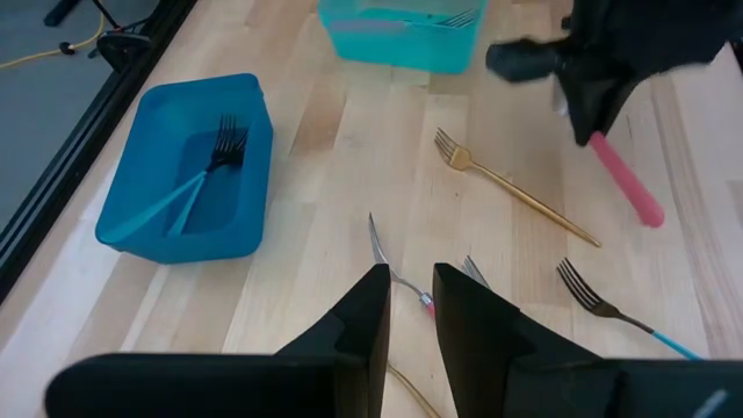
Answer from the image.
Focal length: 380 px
Query: Does the end effector need a leftward or rightward shift to align with the gold fork at column 457, row 157?
Result: right
Query: What translation of the gripper, in its own frame, lands the fingertips on the teal-handled fork at column 589, row 300 (m)? Number only. Count right and down and forward as positive.
Result: [0.162, 0.113, 0.162]
Query: How far apart are the jaw tips and the blue bin at column 181, row 109 (m)? Number only.
Result: 0.403
Query: To center the gripper on the thin gold utensil handle, go left or right?
Result: right
